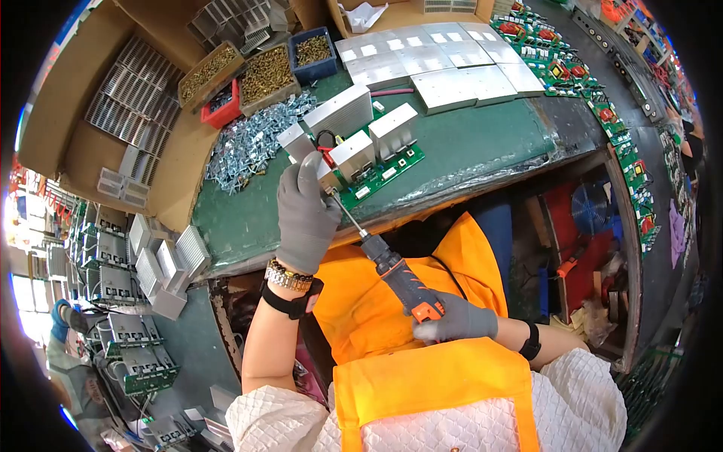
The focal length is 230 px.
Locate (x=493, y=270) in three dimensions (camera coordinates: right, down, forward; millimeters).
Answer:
(279, 111, 422)

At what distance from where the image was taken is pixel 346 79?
418 millimetres

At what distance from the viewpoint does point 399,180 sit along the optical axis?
37.0cm

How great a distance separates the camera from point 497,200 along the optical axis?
109.0 centimetres

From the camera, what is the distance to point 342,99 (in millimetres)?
311

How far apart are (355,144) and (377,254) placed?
0.488 feet

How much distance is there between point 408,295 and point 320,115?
27.9 cm

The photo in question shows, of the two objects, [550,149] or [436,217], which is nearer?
[550,149]

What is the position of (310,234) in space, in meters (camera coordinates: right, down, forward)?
(-0.065, 0.021, 0.289)

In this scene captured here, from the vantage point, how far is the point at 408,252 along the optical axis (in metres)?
0.938

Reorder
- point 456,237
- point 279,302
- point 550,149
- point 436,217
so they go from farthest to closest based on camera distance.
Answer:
point 436,217, point 456,237, point 550,149, point 279,302

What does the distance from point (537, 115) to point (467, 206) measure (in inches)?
28.22

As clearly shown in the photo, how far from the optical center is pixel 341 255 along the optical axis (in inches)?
19.72

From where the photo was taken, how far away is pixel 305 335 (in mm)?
743

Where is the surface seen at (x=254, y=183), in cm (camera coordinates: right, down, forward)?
(-20.3, -6.4, 40.2)

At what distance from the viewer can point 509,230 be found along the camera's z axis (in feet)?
1.547

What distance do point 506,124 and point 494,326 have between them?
36.4 centimetres

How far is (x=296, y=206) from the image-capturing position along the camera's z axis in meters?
0.282

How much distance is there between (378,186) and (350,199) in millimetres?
49

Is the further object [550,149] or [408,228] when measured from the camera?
[408,228]

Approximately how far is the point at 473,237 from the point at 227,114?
59.7 centimetres

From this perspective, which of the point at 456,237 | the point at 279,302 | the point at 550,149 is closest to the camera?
the point at 279,302

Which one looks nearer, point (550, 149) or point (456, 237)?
point (550, 149)
